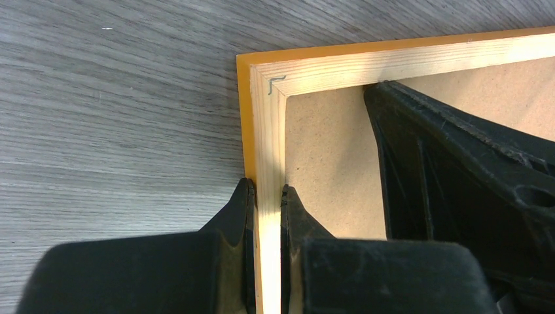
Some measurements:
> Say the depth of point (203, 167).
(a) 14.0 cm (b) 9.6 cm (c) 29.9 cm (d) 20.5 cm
a
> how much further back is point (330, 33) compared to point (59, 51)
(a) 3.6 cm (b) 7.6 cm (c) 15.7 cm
a
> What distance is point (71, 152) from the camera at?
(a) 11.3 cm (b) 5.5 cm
a
